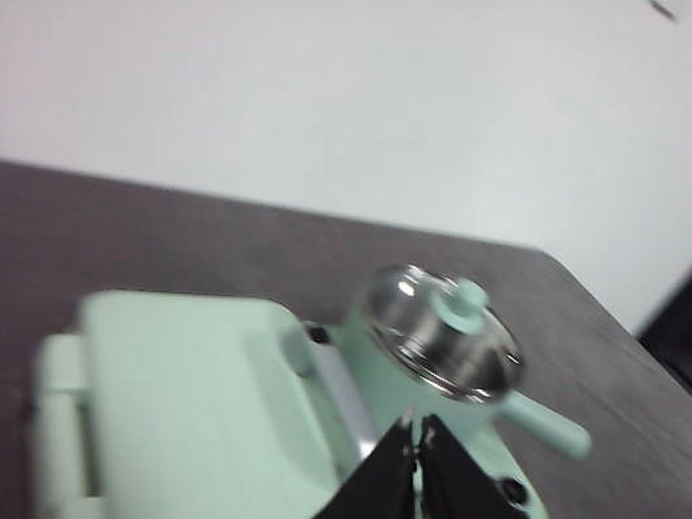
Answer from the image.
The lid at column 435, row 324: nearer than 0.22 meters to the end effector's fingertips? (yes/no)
no

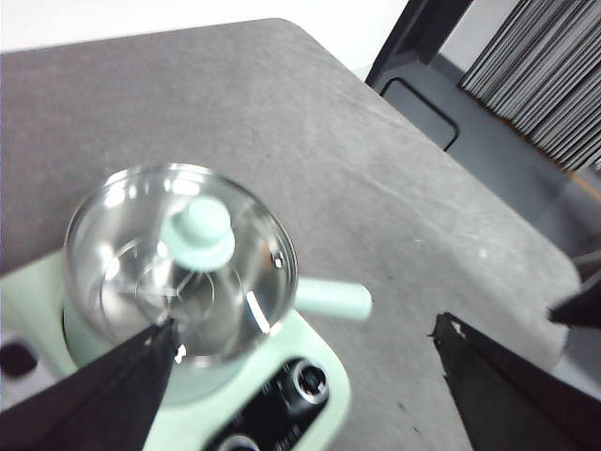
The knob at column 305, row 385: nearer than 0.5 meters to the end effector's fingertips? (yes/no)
yes

